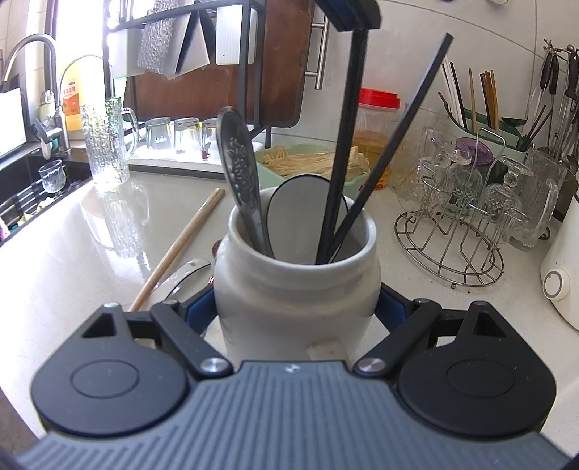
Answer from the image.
(1) From this vantage point, how far off is the wooden chopstick at <177, 249>? Answer in a sentence.
Solution: I'd say 0.278 meters.
(2) Is the embossed metal spoon at <240, 173> at a shallower depth than the tabletop at <72, 253>? Answer yes or no.
Solution: yes
(3) What distance separates the white jar at <297, 285> from the camera? Tell me briefly.
Solution: Depth: 0.080 meters.
(4) Given pixel <331, 86> and the metal utensil at <180, 278>, return the one farther from the camera. Answer in a sentence.
Solution: Pixel <331, 86> is more distant.
(5) Of the two, pixel <346, 306> and pixel <73, 177>, which one is farther back? Tell me briefly.
Solution: Pixel <73, 177>, by depth.
